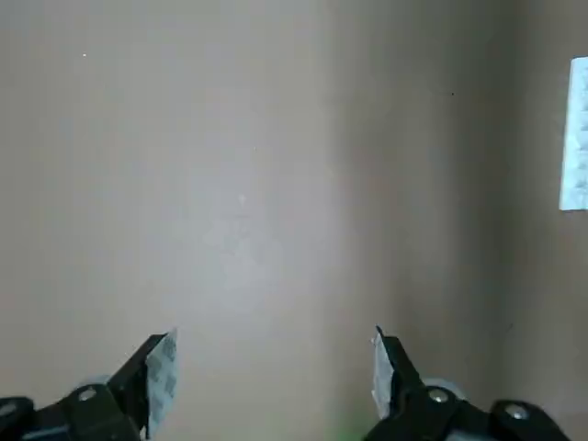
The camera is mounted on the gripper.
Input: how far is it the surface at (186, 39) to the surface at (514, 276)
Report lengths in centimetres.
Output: roughly 62.3 cm
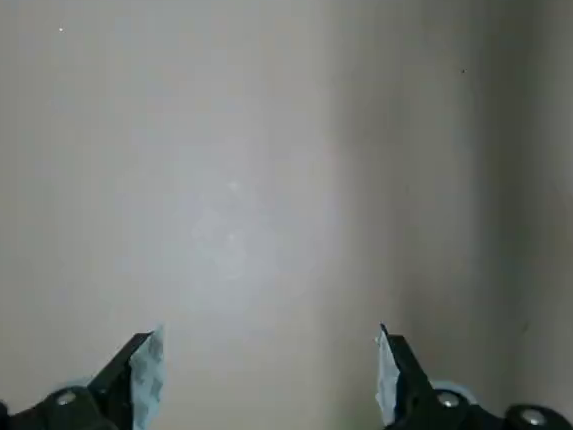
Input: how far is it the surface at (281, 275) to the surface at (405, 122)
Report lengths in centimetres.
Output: roughly 28.1 cm
